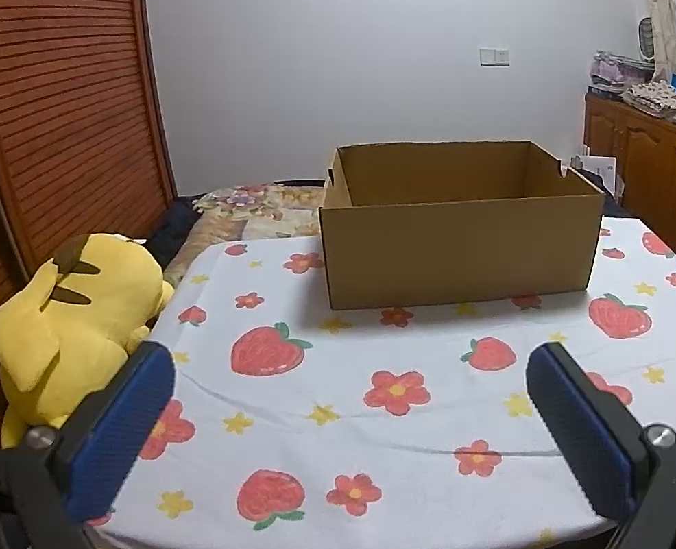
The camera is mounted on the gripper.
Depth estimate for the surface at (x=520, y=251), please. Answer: That's 417 mm.
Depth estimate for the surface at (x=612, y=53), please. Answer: That's 1807 mm.
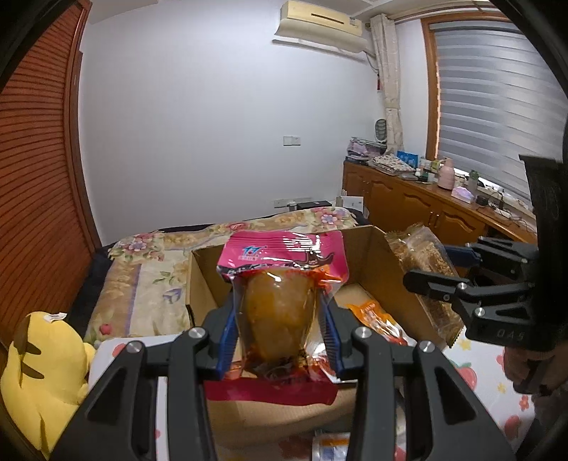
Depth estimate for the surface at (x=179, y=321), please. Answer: That's 607 mm.
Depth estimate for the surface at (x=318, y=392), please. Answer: That's 89 mm.
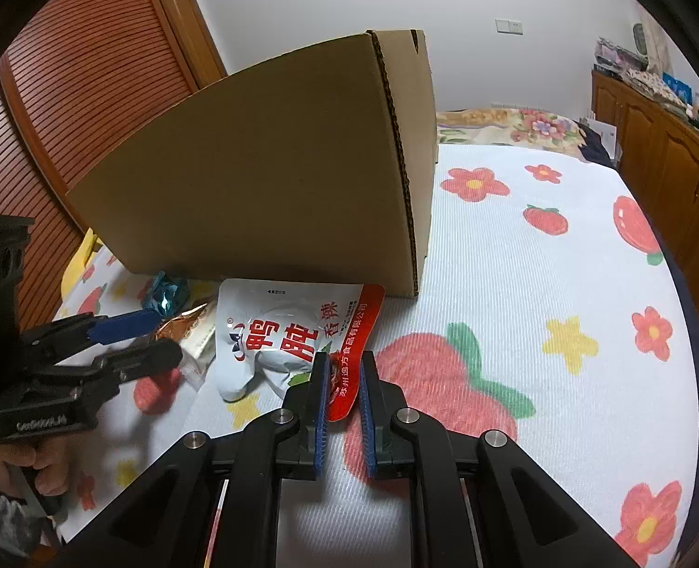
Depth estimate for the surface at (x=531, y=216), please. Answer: That's 166 mm.
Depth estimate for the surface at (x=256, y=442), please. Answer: That's 62 mm.
